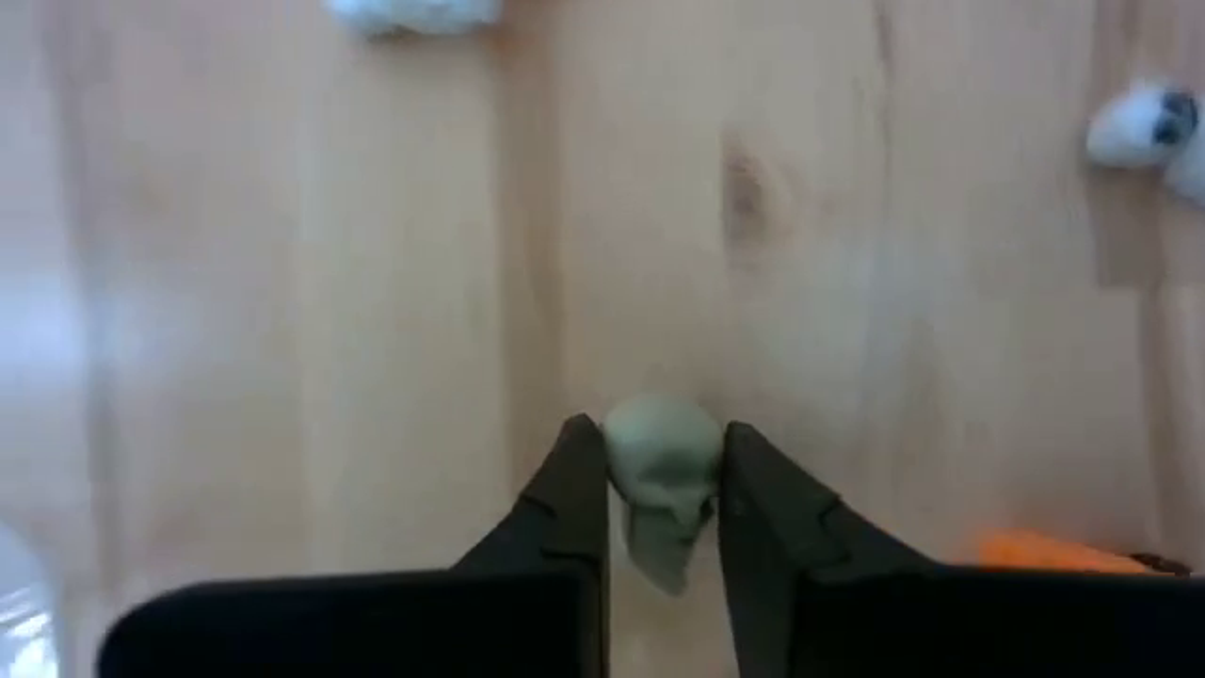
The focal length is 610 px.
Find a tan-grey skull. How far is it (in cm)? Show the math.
Pixel: (659, 479)
Edges: (641, 571), (668, 395)
Size in the image = sqrt((668 - 641)^2 + (571 - 395)^2) = 178 px
Actual size ≈ 3.0 cm
Distance from the camera = focal length * actual size / size in the image = 610 * 3.0 / 178 = 10.3 cm
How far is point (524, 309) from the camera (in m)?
0.12
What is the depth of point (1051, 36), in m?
0.11
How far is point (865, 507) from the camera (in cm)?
11.3
